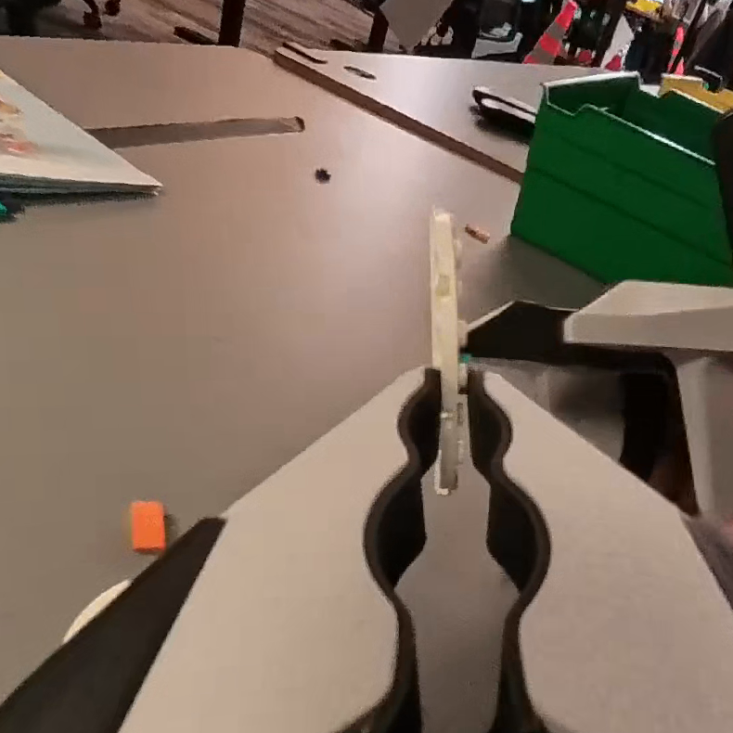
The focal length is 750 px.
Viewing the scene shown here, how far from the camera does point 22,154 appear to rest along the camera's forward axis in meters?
0.398

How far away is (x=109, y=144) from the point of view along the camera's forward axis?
18.68 inches

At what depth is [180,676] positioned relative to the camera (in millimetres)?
74

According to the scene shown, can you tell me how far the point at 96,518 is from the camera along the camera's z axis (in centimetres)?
22.6

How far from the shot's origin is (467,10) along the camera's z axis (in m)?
4.510

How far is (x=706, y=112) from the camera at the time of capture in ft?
2.037

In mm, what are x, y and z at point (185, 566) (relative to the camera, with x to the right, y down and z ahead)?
(-21, 24, 90)

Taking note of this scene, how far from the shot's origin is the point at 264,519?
9.7 centimetres

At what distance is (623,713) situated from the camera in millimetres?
65

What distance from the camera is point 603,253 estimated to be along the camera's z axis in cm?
51.2

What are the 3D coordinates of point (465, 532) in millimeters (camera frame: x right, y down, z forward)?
(37, 60, 258)

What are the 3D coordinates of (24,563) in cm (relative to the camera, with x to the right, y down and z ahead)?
(-8.8, 5.4, 20.7)
